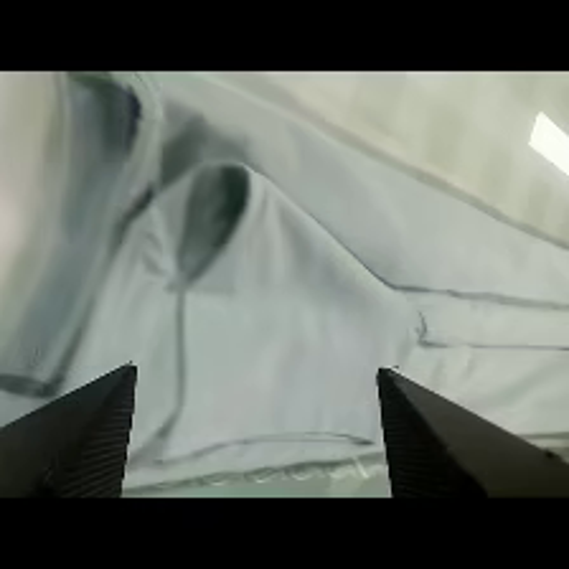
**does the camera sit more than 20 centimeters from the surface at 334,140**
yes

